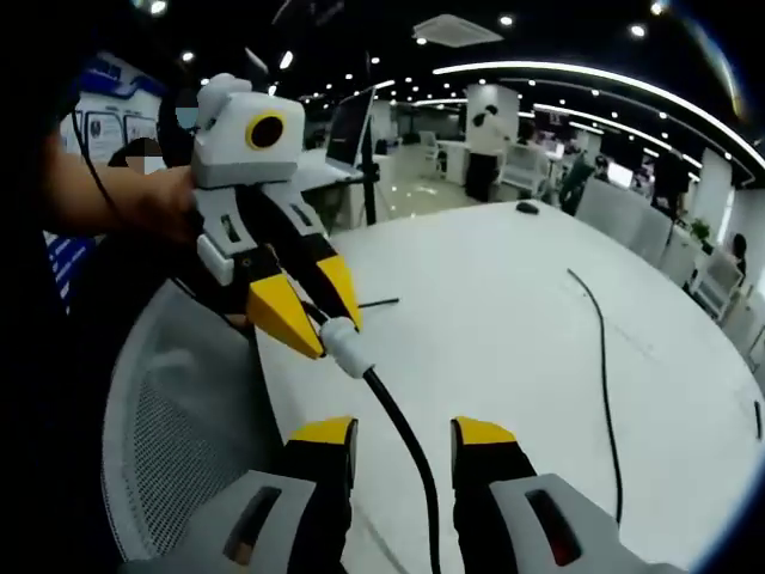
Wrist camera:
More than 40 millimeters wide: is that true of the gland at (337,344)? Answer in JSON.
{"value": false}

